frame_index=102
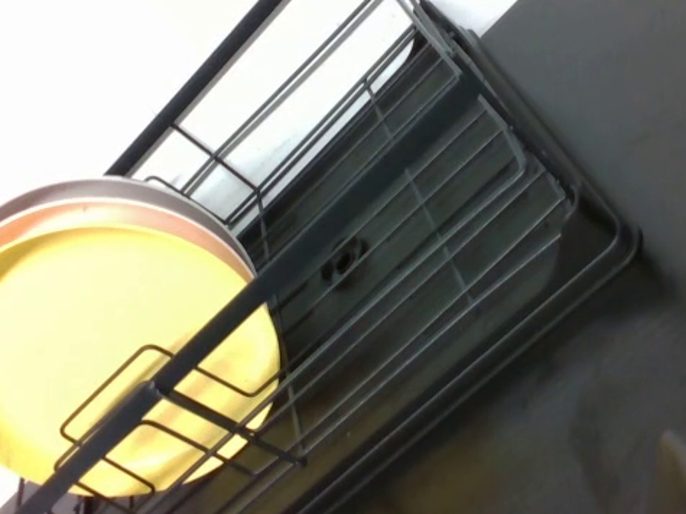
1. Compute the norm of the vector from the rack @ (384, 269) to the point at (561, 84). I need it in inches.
approximately 6.2 inches
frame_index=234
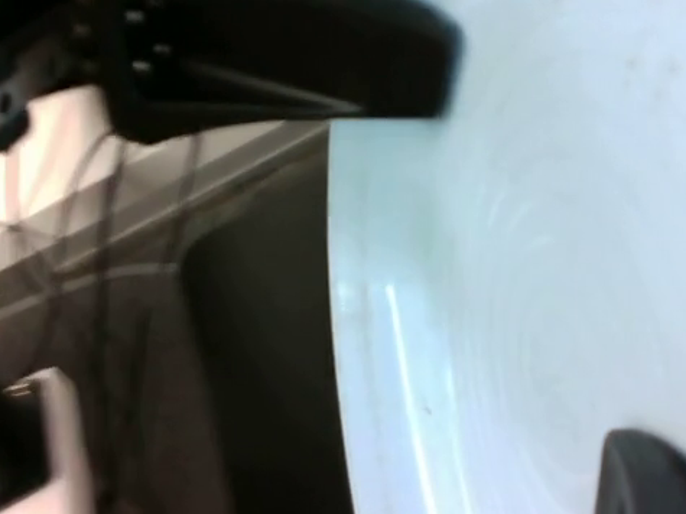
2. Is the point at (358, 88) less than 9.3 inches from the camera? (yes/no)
yes
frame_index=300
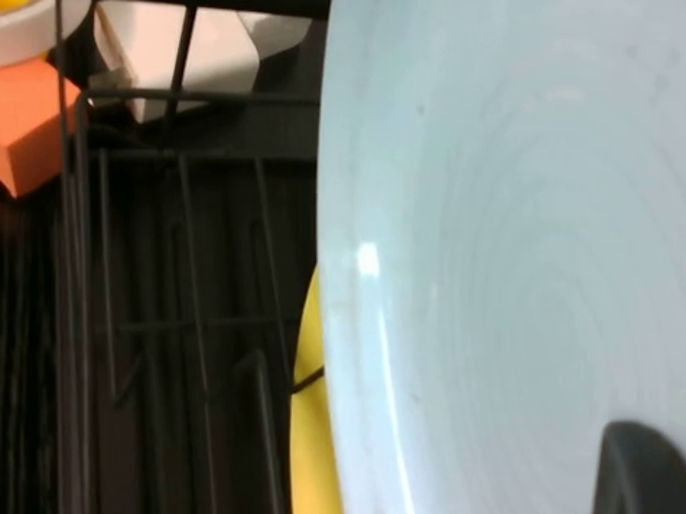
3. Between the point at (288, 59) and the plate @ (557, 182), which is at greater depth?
the point at (288, 59)
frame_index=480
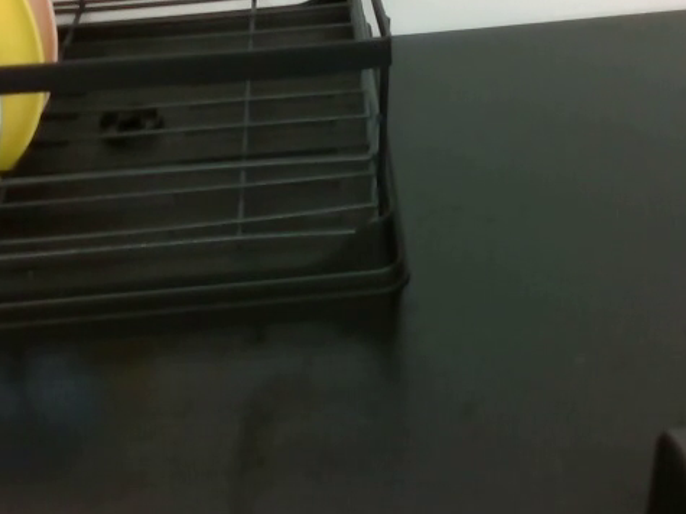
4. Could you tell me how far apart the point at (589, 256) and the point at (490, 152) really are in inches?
approximately 4.2 inches
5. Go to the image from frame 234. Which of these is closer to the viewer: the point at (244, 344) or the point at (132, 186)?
the point at (244, 344)
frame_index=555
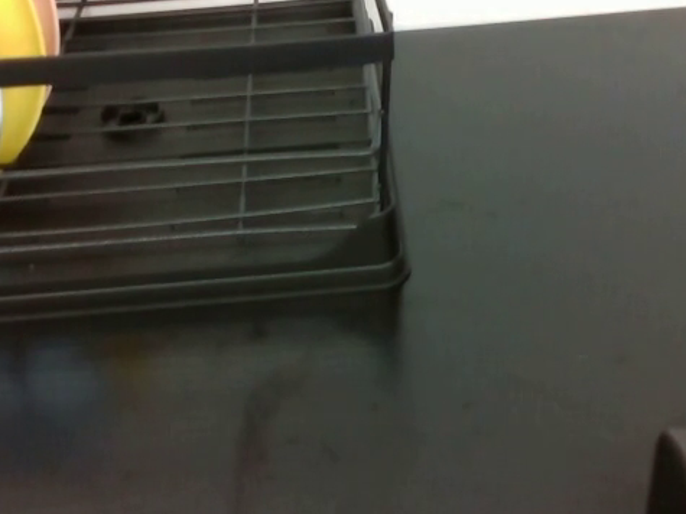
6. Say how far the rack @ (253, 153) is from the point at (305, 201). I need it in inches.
approximately 2.6 inches
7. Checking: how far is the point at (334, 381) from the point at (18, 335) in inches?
approximately 5.9 inches
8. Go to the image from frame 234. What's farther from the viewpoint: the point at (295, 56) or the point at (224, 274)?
the point at (224, 274)
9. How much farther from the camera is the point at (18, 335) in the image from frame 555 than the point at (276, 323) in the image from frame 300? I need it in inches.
3.1 inches
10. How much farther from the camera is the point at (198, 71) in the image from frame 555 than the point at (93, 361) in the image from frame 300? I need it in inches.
2.2 inches
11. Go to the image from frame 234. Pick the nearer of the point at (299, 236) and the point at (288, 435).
the point at (288, 435)
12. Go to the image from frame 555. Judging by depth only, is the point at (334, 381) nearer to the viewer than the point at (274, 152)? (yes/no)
yes
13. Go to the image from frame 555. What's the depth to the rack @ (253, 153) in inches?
approximately 20.7 inches
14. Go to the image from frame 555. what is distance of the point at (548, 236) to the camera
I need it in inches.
approximately 17.6 inches
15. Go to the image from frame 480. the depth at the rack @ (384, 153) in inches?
approximately 17.1 inches
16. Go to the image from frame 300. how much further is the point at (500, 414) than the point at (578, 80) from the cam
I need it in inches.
approximately 1.5 inches
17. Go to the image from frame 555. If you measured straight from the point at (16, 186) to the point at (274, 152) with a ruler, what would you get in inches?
approximately 5.8 inches
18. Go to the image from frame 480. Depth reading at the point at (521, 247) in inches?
approximately 17.5 inches
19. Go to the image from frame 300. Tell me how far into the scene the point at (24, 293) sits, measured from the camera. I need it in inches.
approximately 12.7 inches
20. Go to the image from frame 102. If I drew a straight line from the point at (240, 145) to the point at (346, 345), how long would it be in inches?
approximately 11.0 inches
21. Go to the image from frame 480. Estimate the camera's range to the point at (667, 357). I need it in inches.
approximately 15.0 inches
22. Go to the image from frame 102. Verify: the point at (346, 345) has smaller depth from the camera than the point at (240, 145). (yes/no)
yes
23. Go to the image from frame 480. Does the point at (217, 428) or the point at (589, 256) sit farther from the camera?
the point at (589, 256)
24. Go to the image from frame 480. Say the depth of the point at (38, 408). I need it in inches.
approximately 14.9 inches
